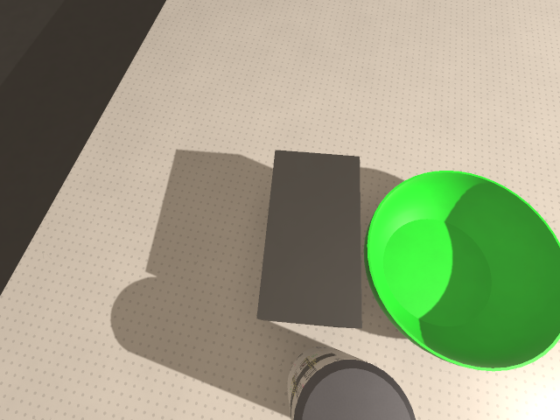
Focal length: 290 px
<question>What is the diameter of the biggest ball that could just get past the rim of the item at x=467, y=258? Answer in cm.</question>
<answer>16.7</answer>
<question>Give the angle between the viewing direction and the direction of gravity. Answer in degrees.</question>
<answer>21</answer>
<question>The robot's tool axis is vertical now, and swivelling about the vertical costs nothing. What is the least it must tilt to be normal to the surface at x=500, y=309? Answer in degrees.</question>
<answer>41</answer>
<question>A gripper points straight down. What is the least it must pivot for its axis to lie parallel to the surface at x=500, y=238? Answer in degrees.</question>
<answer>42</answer>
